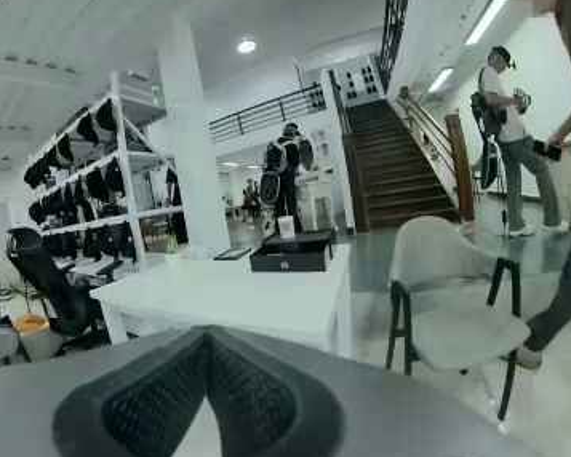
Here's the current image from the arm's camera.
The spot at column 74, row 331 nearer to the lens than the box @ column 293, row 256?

no

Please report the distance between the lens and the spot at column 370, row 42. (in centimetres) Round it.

524 cm

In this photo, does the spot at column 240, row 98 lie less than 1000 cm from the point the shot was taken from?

yes

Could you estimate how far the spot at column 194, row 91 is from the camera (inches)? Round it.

64 in

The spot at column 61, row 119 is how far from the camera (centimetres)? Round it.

257 cm

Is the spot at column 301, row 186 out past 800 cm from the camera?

no

